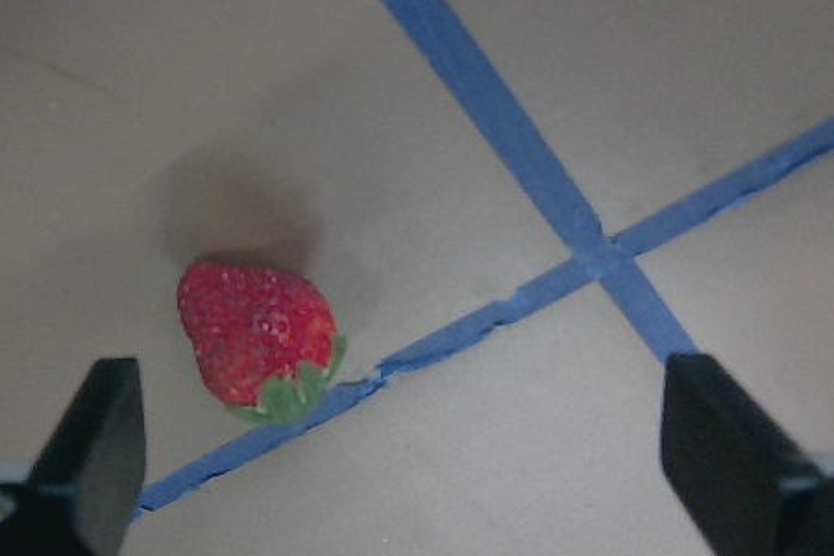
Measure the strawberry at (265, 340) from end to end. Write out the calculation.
Real size ≈ 3.4 cm
Endpoints: (239, 267), (294, 420)
Size in the image = sqrt((294 - 239)^2 + (420 - 267)^2) = 163 px
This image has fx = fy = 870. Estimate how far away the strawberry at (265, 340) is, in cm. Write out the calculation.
Depth = focal length * real size / size in the image = 870 * 3.4 / 163 = 18.1 cm
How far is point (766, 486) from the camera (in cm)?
10.7
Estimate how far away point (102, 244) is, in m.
0.191
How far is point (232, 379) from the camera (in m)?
0.178
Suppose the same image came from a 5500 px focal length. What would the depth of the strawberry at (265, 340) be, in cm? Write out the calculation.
Depth = focal length * real size / size in the image = 5500 * 3.4 / 163 = 114.7 cm
